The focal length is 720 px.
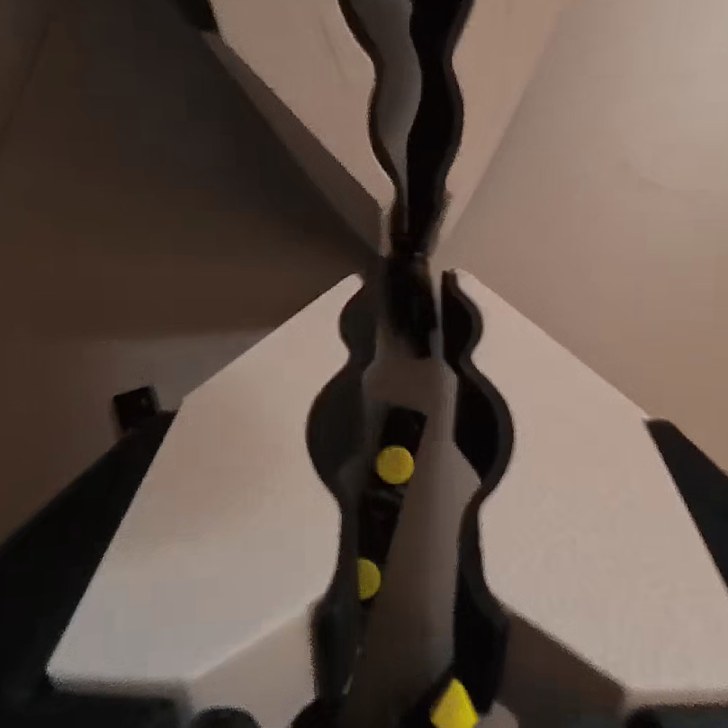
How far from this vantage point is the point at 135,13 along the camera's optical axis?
170mm

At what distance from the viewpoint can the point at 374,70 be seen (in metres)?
0.114

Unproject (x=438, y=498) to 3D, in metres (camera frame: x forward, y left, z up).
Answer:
(0.159, -0.017, -0.029)

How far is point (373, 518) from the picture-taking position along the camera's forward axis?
0.509 feet

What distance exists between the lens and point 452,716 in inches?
5.68

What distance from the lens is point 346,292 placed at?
0.121m

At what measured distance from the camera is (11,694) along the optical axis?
6.6 centimetres

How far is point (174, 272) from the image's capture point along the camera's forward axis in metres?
0.165

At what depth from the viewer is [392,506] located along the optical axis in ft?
0.509

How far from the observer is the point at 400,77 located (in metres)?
0.166
